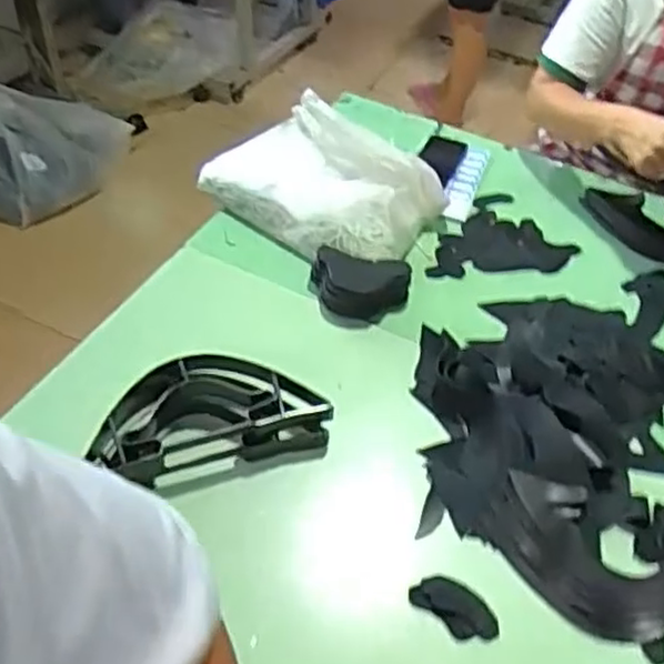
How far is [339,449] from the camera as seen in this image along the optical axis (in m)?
0.899

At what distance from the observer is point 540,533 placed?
84.2cm

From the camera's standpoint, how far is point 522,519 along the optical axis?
0.850 meters

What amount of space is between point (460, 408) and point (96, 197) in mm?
1412

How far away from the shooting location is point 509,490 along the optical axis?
2.851ft

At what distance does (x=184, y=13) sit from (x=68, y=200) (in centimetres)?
61.5

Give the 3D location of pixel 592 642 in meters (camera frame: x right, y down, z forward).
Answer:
(0.258, 0.306, 0.773)

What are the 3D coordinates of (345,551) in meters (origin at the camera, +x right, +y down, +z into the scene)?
(0.015, 0.228, 0.818)

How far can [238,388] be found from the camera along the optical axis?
2.901ft

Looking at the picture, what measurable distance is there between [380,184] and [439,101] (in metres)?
1.499

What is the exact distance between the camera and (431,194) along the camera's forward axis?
1141 millimetres

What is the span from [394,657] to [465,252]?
0.584 metres

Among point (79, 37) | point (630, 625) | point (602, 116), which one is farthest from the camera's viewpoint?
point (79, 37)

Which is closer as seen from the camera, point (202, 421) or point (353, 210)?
point (202, 421)

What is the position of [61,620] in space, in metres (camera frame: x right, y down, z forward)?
(-0.079, 0.084, 0.233)

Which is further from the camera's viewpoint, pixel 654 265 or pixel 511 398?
pixel 654 265

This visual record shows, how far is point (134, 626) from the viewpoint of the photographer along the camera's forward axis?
281 mm

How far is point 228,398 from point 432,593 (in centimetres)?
30.4

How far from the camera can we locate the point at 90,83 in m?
2.097

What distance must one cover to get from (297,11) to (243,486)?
74.69 inches

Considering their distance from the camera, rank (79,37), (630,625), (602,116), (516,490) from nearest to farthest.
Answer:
1. (630,625)
2. (516,490)
3. (602,116)
4. (79,37)

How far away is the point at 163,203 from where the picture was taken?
2103mm

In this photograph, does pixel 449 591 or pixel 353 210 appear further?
pixel 353 210
